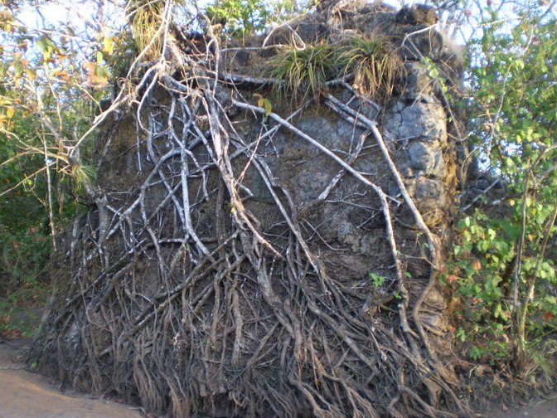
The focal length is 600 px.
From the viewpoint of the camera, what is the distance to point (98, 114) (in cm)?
746

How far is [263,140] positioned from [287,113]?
372 millimetres

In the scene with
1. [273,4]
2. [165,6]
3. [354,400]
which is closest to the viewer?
[354,400]

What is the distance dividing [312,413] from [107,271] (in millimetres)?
2748

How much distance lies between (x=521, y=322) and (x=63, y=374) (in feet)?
15.2

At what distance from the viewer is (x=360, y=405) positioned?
5.08 m

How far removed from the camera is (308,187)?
19.4ft

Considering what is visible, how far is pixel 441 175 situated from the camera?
562 centimetres

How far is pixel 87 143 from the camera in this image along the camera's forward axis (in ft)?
26.3

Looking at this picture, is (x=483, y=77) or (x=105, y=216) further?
(x=105, y=216)

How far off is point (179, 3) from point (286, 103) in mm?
1769

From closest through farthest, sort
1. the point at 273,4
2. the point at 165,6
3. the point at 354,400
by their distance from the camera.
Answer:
the point at 354,400 → the point at 165,6 → the point at 273,4

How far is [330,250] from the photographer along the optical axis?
19.0ft

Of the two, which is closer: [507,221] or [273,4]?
[507,221]

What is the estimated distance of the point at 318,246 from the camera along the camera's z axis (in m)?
5.81

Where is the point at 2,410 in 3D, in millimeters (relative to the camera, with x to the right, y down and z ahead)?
(-2413, 1754, 5180)

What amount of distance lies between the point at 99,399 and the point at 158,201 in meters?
2.13

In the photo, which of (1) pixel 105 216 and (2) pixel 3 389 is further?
(1) pixel 105 216

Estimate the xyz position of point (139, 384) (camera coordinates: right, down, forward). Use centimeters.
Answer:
(-135, 170, 578)

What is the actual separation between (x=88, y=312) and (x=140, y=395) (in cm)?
126

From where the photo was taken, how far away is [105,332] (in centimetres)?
637

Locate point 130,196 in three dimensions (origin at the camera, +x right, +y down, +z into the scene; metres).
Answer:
(-1.66, -0.14, 6.71)

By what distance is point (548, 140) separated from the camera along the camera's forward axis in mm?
5207
